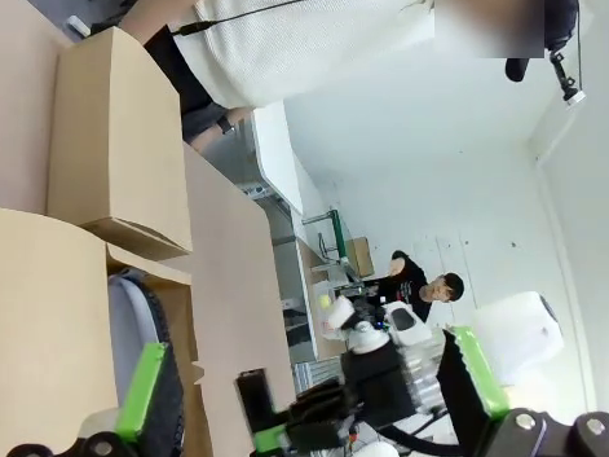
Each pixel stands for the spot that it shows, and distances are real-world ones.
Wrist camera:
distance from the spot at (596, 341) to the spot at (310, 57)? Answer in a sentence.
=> Measured in 3D, the distance from the spot at (596, 341) to the spot at (310, 57) is 326.6 cm.
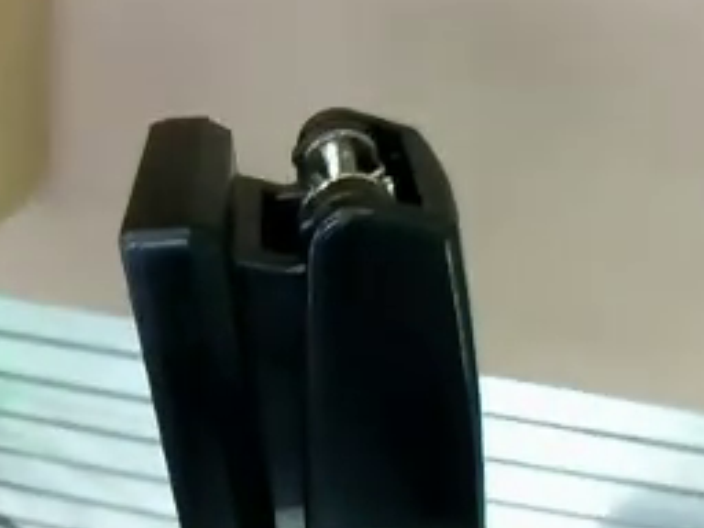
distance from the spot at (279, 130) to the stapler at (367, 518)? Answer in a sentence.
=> Measured in 3D, the distance from the spot at (279, 130) to the stapler at (367, 518) is 26.4 cm.
